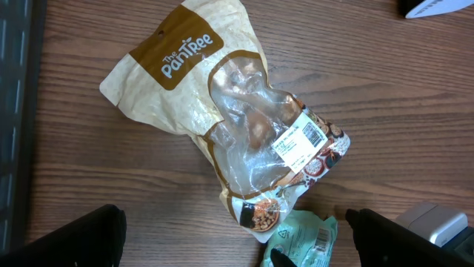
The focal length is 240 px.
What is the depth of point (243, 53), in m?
0.224
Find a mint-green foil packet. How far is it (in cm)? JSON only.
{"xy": [304, 237], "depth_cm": 25.7}
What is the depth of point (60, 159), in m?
0.230
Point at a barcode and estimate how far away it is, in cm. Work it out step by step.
Pixel: (313, 133)
Edge pixels: (305, 126), (320, 142)
Span in pixels = sqrt((320 - 305)^2 + (142 - 126)^2) = 22 px
Real span ≈ 2.2 cm
Distance = focal length * real span / span in pixels = 240 * 2.2 / 22 = 24.0 cm
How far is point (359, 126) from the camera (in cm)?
28.4
